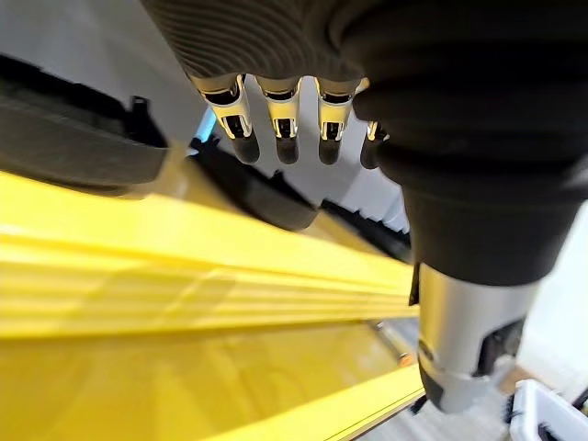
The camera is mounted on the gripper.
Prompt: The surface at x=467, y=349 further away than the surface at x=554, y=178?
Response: Yes.

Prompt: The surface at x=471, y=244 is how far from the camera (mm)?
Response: 63 mm.

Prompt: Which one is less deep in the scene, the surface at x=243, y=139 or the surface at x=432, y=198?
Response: The surface at x=432, y=198.

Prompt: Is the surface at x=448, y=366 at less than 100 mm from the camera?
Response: Yes.

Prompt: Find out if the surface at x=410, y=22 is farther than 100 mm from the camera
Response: No.

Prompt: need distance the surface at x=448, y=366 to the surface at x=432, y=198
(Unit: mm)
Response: 49 mm.

